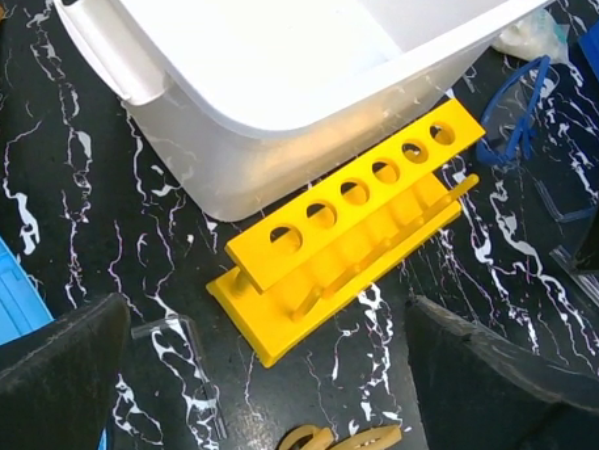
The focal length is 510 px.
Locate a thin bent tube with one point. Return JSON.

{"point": [199, 356]}

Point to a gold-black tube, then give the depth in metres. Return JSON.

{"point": null, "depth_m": null}

